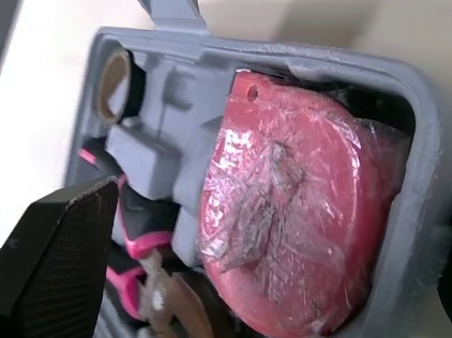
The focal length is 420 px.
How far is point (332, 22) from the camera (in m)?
0.128
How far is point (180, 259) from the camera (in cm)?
14.5
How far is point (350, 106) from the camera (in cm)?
9.2
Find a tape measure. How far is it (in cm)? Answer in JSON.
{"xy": [294, 208], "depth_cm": 8.9}
